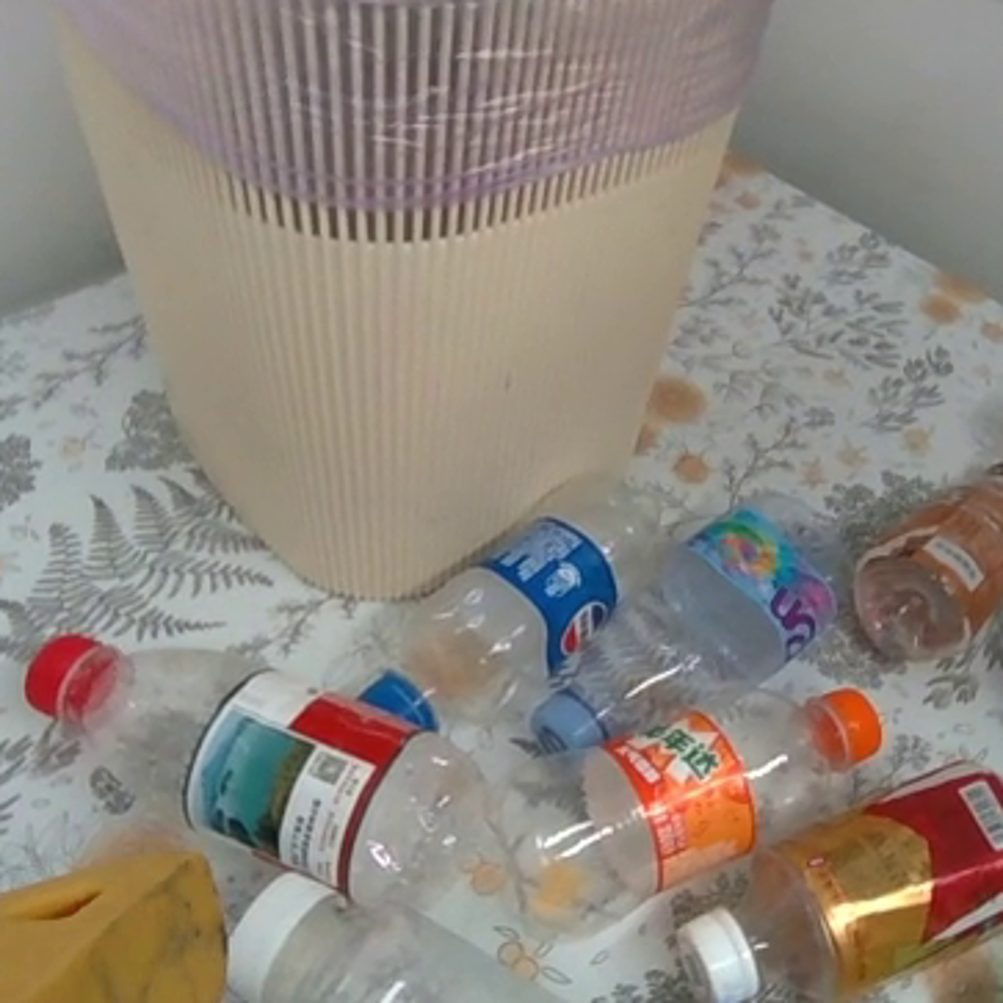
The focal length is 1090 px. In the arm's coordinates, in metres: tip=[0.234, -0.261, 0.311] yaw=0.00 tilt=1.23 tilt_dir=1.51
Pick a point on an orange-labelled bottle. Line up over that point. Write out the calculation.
Orange-labelled bottle: pixel (700, 799)
Where the gripper would land: below the picture
Offset right in the picture: about 0.055 m
Offset up in the picture: about 0.154 m
Picture right, in the arm's axes = (cos(yaw), sin(yaw)) = (cos(0.00), sin(0.00)) = (1.000, 0.000)
Picture up, in the arm's axes = (-sin(yaw), cos(yaw)) = (0.000, 1.000)
Move = offset right * picture right + offset up * picture up = 0.055 * (1.000, 0.000) + 0.154 * (0.000, 1.000) = (0.055, 0.154) m
New position = tip + move = (0.234, -0.261) + (0.055, 0.154) = (0.289, -0.107) m
Length of the move = sqrt(0.055^2 + 0.154^2) = 0.164 m
Lined up to begin with (within 0.02 m)? 0.164 >= 0.02, so no
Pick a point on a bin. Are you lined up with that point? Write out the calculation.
Bin: pixel (396, 192)
Where the gripper would land: below the picture
Offset right in the picture: about -0.062 m
Offset up in the picture: about 0.256 m
Picture right, in the arm's axes = (cos(yaw), sin(yaw)) = (cos(0.00), sin(0.00)) = (1.000, 0.000)
Picture up, in the arm's axes = (-sin(yaw), cos(yaw)) = (0.000, 1.000)
Move = offset right * picture right + offset up * picture up = -0.062 * (1.000, 0.000) + 0.256 * (0.000, 1.000) = (-0.062, 0.256) m
New position = tip + move = (0.234, -0.261) + (-0.062, 0.256) = (0.172, -0.005) m
Length of the move = sqrt((-0.062)^2 + 0.256^2) = 0.263 m
Lined up (within 0.02 m)? 0.263 >= 0.02, so no
